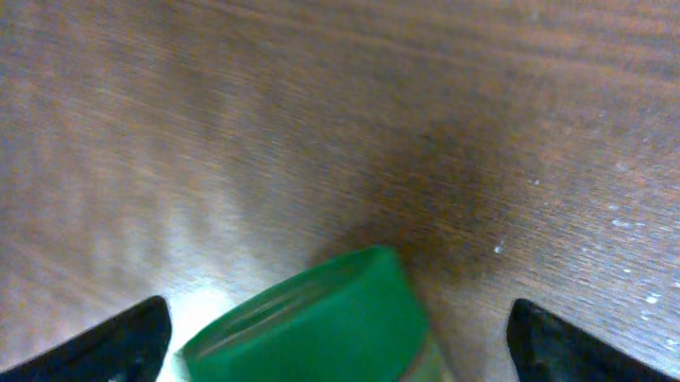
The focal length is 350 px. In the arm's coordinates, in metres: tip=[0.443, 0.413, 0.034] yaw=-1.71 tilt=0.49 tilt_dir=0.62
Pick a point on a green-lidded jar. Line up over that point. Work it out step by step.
Green-lidded jar: at (334, 327)
Going straight down, the gripper lands at: (336, 316)
Offset right in the picture ≈ 0.000 m
Offset up in the picture ≈ -0.002 m
Picture right, in the arm's axes = (cos(yaw), sin(yaw)) = (cos(-1.71), sin(-1.71)) = (-0.139, -0.990)
Picture up, in the arm's axes = (-sin(yaw), cos(yaw)) = (0.990, -0.139)
Move = offset right × picture right + offset up × picture up = 0.000 × (-0.139, -0.990) + (-0.002) × (0.990, -0.139) = (-0.002, 0.000) m
New position = tip + move = (0.443, 0.413) + (-0.002, 0.000) = (0.441, 0.413) m
Length of the move = √((-0.002)² + 0.000²) = 0.002 m
Lined up already (within 0.02 m)? 0.002 < 0.02, so yes
